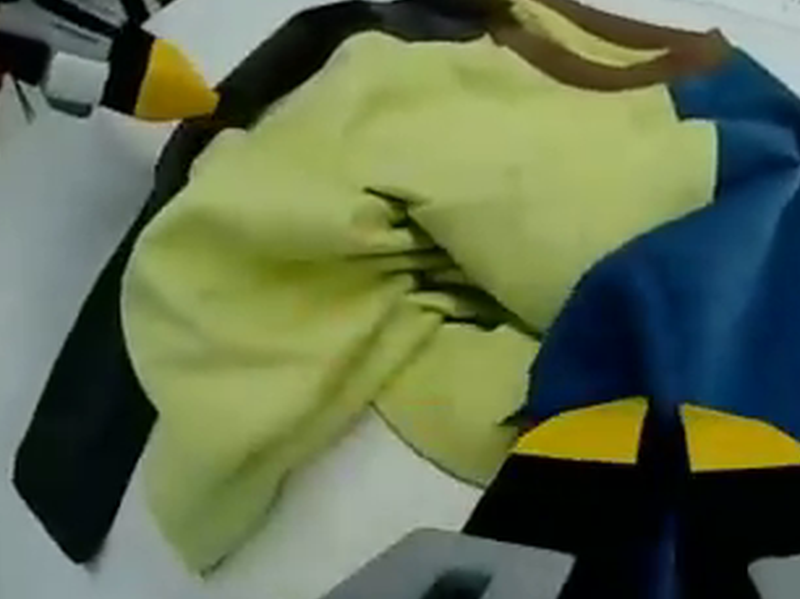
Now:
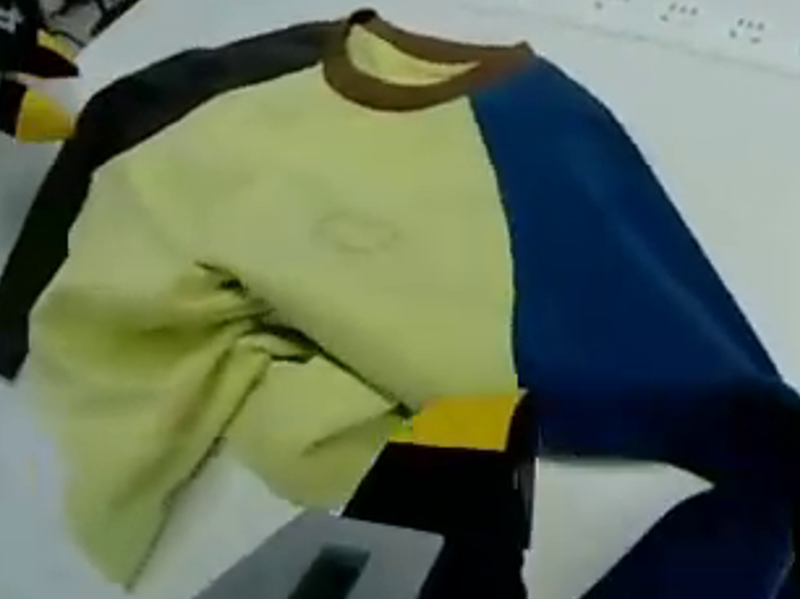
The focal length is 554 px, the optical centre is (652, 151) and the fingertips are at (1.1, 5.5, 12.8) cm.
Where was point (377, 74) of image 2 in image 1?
[570, 48]
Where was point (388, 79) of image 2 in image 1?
[582, 55]
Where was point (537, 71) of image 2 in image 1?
[733, 63]
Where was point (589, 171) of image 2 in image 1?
[785, 166]
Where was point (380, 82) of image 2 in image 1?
[575, 57]
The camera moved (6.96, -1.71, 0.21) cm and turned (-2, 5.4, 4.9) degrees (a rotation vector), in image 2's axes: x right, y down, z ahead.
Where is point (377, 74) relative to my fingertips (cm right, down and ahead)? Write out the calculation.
In image 1: (570, 48)
Lens distortion: too large to triangulate
Depth ≈ 27.2 cm
Right of the camera ≈ -14.9 cm
Down from the camera ≈ -4.2 cm
From the fingertips = (right, down, depth) − fingertips = (-14.9, -4.2, 27.2) − (1.1, 5.5, 12.8) = (-16.0, -9.7, 14.4) cm
Would closing now pinch that exact spot? no
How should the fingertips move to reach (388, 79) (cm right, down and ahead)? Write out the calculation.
In image 1: (582, 55)
Lens distortion: too large to triangulate
Depth ≈ 27.1 cm
Right of the camera ≈ -14.2 cm
Down from the camera ≈ -3.8 cm
From the fingertips = (right, down, depth) − fingertips = (-14.2, -3.8, 27.1) − (1.1, 5.5, 12.8) = (-15.3, -9.3, 14.3) cm
Would closing now pinch that exact spot? no
